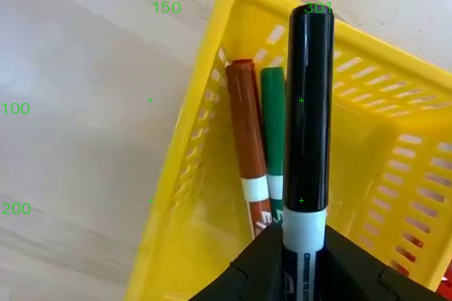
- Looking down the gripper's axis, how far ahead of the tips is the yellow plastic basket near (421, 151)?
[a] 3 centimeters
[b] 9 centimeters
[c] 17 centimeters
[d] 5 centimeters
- [d] 5 centimeters
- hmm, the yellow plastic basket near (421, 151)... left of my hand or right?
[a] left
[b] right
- [b] right
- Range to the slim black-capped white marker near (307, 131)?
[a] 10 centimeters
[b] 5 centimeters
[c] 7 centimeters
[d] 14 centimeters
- [c] 7 centimeters
